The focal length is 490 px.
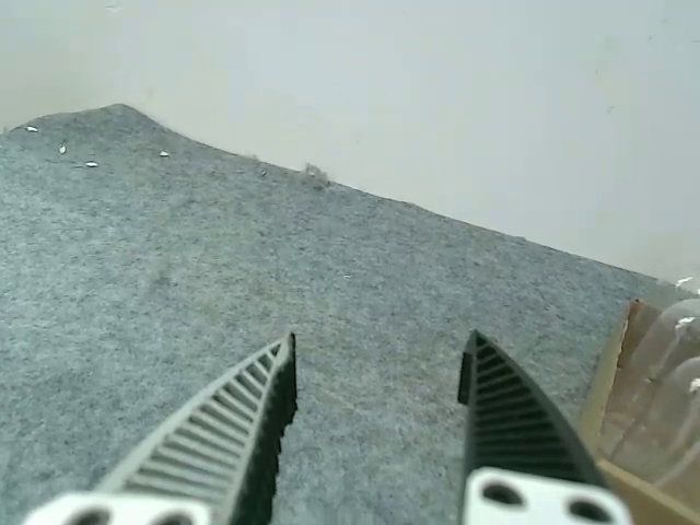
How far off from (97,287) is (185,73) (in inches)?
13.33

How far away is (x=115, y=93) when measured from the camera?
0.619m

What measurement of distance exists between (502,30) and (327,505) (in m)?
0.394

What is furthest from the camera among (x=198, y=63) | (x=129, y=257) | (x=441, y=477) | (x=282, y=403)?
(x=198, y=63)

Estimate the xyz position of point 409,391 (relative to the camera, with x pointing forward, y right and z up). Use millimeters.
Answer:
(303, 38, -77)

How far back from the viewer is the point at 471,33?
1.429ft

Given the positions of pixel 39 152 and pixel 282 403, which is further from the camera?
pixel 39 152

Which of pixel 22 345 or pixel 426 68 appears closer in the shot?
pixel 22 345

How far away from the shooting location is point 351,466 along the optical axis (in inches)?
10.04

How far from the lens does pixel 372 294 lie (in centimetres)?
37.3

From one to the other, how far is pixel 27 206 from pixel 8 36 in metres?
0.422

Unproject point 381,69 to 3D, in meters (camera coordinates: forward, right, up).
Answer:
(0.485, 0.033, 0.192)

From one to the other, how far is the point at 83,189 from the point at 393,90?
0.300 metres

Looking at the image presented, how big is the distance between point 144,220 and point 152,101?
0.886 ft

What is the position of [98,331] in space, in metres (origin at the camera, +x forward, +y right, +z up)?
(0.305, -0.153, -0.041)

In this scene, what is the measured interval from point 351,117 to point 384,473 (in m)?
0.376

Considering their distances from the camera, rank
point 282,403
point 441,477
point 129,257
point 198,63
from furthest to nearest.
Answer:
point 198,63 → point 129,257 → point 441,477 → point 282,403

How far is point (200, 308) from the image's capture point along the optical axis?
33.3 centimetres

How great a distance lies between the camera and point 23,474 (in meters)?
0.233

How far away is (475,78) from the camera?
0.454 m

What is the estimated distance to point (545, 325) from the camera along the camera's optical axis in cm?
38.1

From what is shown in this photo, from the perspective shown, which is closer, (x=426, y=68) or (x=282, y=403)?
(x=282, y=403)

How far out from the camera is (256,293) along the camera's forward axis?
35.2 centimetres
